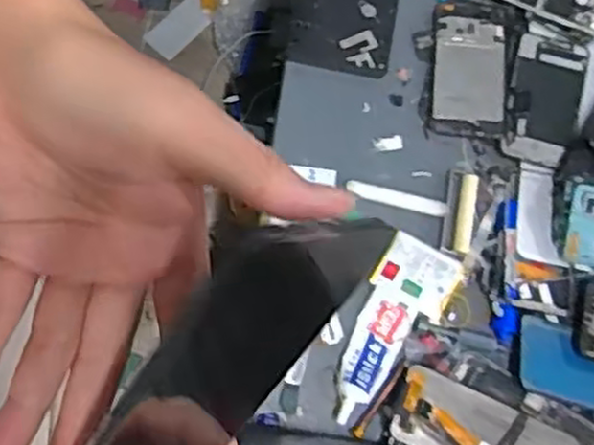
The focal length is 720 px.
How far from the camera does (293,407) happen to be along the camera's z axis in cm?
70.7

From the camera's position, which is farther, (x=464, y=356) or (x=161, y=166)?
(x=464, y=356)

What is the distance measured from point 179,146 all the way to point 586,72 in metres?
0.693

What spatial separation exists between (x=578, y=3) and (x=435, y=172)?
24.3cm

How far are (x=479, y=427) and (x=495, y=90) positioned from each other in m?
0.336

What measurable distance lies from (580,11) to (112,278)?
2.337 ft

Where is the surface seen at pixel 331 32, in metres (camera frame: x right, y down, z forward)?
(0.033, -0.207, 0.790)

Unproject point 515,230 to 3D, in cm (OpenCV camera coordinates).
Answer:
(20.4, 0.3, 78.2)

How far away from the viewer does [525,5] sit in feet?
2.739

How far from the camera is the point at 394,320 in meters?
0.746

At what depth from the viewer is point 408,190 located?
0.784m

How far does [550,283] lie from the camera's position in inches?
30.59

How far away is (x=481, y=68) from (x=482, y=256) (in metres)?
0.200

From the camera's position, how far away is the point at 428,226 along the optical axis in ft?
2.532

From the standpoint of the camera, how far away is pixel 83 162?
0.793 ft

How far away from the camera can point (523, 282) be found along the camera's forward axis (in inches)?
30.44

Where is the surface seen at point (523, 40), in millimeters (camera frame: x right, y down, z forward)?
(231, -197, 829)

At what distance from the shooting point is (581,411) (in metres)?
0.754
